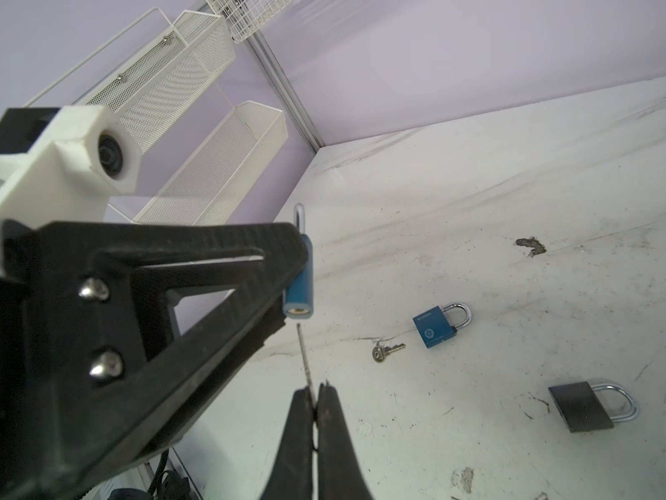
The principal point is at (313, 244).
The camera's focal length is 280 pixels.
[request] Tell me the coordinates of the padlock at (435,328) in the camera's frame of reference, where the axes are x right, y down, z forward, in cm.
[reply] 14.2, 9.4, 32.5
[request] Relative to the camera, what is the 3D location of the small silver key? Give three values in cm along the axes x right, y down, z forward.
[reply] 8.7, 13.2, 36.1
